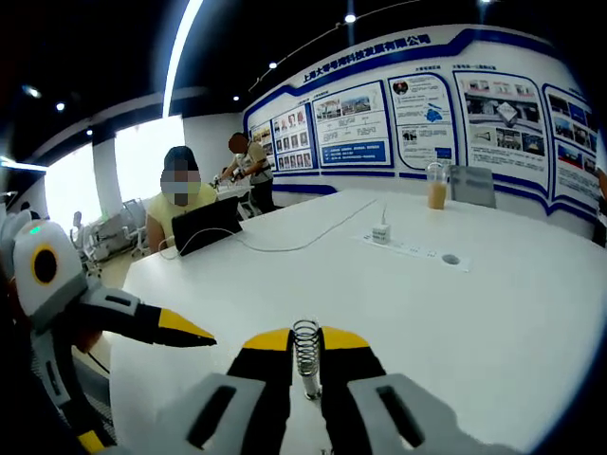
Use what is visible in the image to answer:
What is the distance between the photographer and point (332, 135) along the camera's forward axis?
250.6 centimetres

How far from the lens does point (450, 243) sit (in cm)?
38.7

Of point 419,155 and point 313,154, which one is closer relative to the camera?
point 419,155

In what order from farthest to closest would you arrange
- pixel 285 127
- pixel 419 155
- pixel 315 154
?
pixel 285 127 → pixel 315 154 → pixel 419 155

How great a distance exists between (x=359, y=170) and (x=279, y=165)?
6.078 feet

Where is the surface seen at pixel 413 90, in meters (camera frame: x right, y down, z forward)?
(1.089, -1.485, 1.441)

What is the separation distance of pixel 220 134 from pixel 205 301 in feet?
15.944

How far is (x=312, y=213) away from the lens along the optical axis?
732 millimetres

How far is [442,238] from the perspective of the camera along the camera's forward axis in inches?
16.34

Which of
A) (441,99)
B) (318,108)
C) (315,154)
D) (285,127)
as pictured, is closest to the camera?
(441,99)

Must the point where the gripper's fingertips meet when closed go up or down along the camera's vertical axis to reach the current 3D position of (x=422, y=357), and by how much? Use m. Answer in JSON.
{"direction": "down", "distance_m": 0.072}

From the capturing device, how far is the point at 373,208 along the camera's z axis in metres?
0.726

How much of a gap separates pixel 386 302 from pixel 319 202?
69.5 centimetres

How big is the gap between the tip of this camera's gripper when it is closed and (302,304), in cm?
16.0

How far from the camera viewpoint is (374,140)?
207.1cm

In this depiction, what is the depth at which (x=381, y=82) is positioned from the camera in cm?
165.1

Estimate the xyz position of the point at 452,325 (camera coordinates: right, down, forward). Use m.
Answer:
(0.186, 0.116, 0.185)

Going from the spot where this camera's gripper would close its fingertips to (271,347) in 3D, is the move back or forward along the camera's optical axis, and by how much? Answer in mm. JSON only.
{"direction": "back", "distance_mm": 43}

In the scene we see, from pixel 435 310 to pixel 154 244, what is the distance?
0.931 metres

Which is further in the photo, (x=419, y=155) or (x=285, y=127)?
(x=285, y=127)

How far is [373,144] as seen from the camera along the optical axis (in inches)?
82.88

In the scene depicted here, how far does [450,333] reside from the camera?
0.176 m

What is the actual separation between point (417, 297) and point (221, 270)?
1.253ft

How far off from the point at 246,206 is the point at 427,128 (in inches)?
86.33

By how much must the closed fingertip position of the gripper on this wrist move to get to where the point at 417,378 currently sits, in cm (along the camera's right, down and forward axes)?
(10.6, 8.2, 1.2)

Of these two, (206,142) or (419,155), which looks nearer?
(419,155)

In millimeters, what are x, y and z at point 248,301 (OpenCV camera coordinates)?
(-93, 107, 295)
